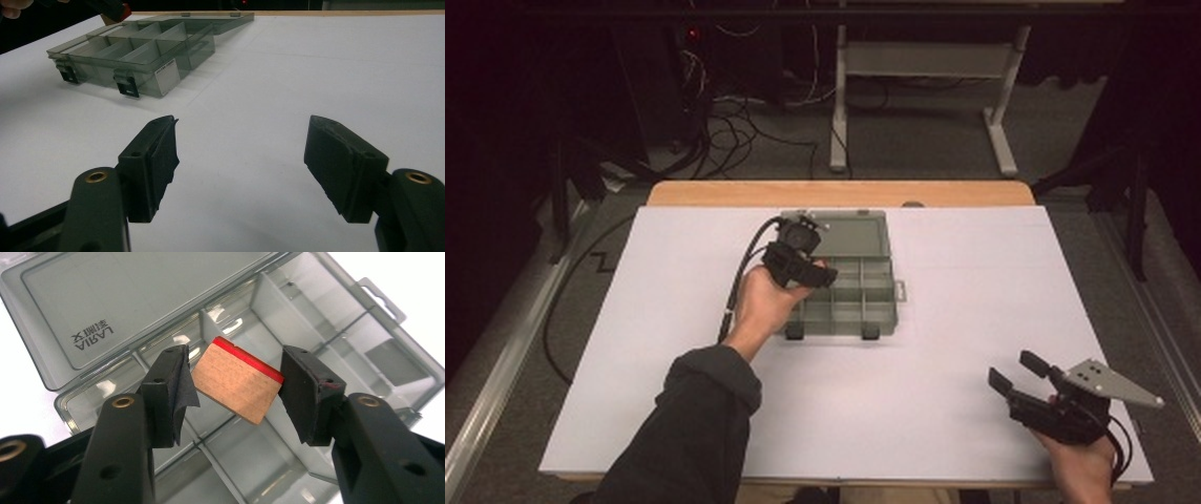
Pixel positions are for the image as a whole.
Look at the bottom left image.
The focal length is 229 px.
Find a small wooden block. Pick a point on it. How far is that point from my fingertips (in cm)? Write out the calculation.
Where the fingertips would meet: pixel (232, 368), depth ≈ 10.8 cm
Small wooden block: pixel (236, 386), depth ≈ 8.8 cm
Forward = object depth − fingertip depth = 8.8 − 10.8 = -2.0 cm
Right of the fingertips ≈ 0.1 cm
Down from the fingertips ≈ 0.8 cm
Distance = √(forward² + right² + down²) = √((-2.0)² + 0.1² + 0.8²) = 2.2 cm
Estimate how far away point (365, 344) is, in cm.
17.4
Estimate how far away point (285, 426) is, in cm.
14.5
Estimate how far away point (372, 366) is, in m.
0.180
